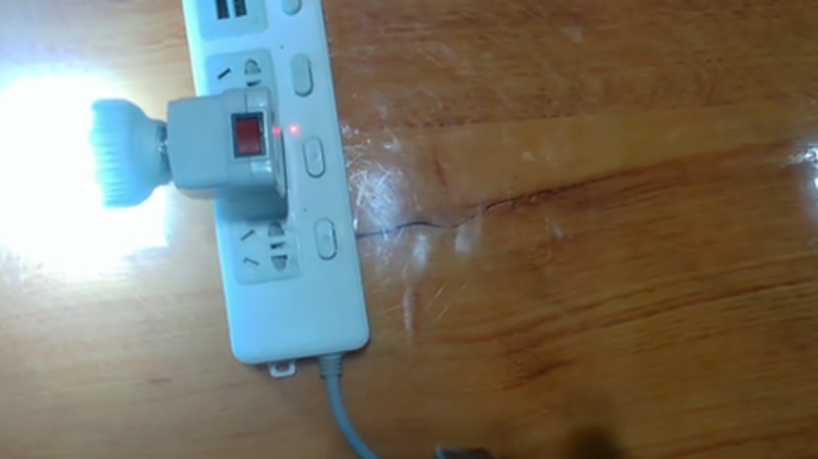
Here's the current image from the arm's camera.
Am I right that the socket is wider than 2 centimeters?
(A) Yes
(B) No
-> (A)
